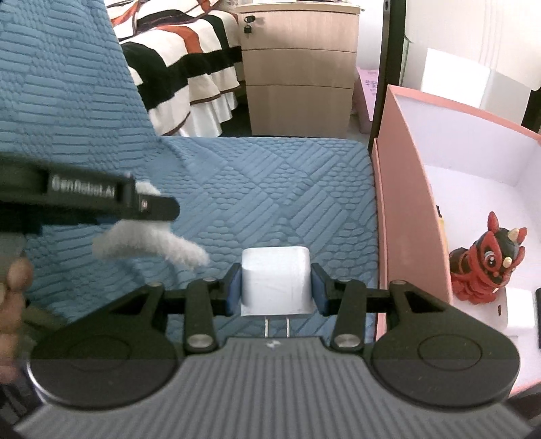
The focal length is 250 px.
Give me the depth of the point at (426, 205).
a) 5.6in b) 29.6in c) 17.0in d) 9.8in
a)

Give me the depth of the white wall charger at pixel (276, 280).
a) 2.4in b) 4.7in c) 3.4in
b)

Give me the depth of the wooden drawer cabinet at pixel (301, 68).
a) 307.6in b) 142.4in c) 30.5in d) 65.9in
c)

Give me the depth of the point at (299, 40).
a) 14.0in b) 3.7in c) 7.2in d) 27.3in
d)

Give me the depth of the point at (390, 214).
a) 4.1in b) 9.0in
b)

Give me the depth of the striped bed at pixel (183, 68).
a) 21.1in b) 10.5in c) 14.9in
a)

